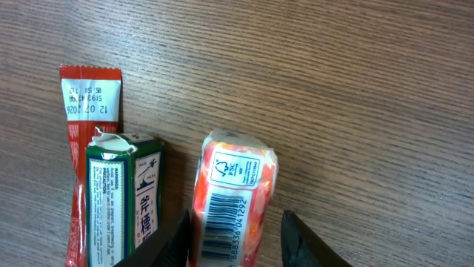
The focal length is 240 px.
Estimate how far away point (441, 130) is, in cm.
12.6
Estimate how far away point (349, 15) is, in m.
0.129
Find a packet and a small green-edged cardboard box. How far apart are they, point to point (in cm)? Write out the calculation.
Packet: at (238, 165), depth ≈ 7.8 cm
Small green-edged cardboard box: at (124, 155), depth ≈ 11.2 cm
Offset in the image plane ≈ 5.3 cm
Depth offset = 11.2 − 7.8 = 3.4 cm
Total distance = √(offset in the image plane² + depth offset²) = √(5.3² + 3.4²) = 6.3 cm
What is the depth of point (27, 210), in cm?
16.2
